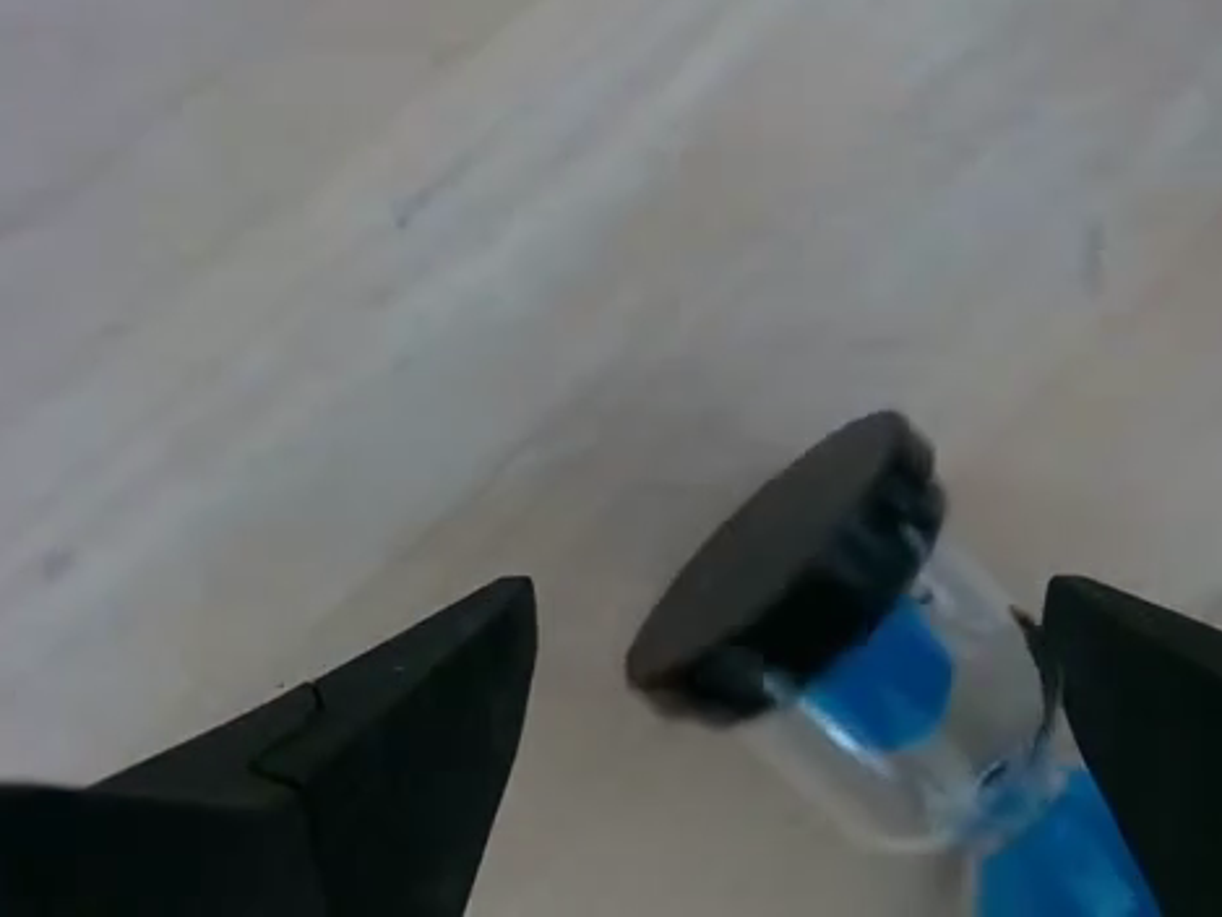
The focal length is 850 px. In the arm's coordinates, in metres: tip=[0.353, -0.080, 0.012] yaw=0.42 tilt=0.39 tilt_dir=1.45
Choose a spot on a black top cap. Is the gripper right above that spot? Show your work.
Black top cap: pixel (801, 569)
Spot straight below the gripper: (785, 604)
Gap right in the picture ~ -0.005 m
Gap up in the picture ~ 0.008 m
Picture right, in the arm's axes = (cos(yaw), sin(yaw)) = (cos(0.42), sin(0.42)) = (0.913, 0.408)
Picture up, in the arm's axes = (-sin(yaw), cos(yaw)) = (-0.408, 0.913)
Move = gap right * picture right + gap up * picture up = -0.005 * (0.913, 0.408) + 0.008 * (-0.408, 0.913) = (-0.008, 0.005) m
New position = tip + move = (0.353, -0.080) + (-0.008, 0.005) = (0.345, -0.075) m
Length of the move = sqrt((-0.008)**2 + 0.005**2) = 0.009 m
Lined up (within 0.02 m)? 0.009 < 0.02, so yes
